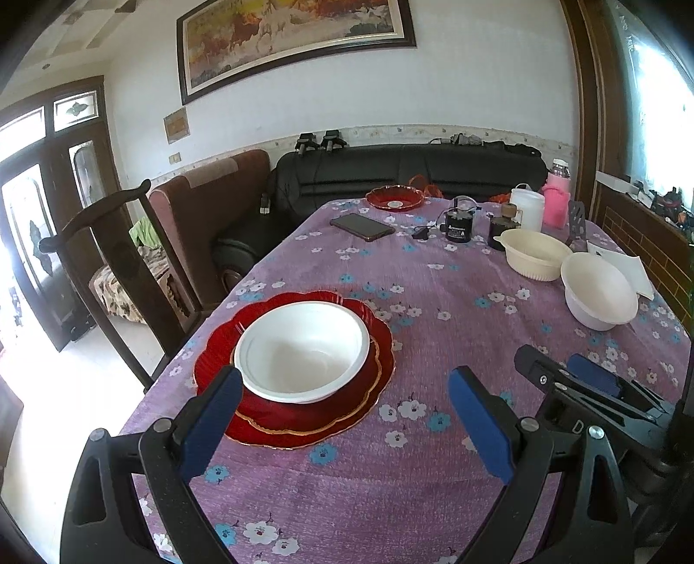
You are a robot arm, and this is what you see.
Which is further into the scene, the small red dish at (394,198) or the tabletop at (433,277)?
the small red dish

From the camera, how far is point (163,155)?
189.8 centimeters

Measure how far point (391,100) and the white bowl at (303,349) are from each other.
174.2 centimeters

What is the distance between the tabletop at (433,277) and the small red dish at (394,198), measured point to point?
42.5 centimeters

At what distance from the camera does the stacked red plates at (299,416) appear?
21.4 centimeters

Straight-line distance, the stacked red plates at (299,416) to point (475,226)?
56.5 centimeters

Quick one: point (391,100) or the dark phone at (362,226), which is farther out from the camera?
point (391,100)

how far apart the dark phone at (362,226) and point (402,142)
131.3 centimeters

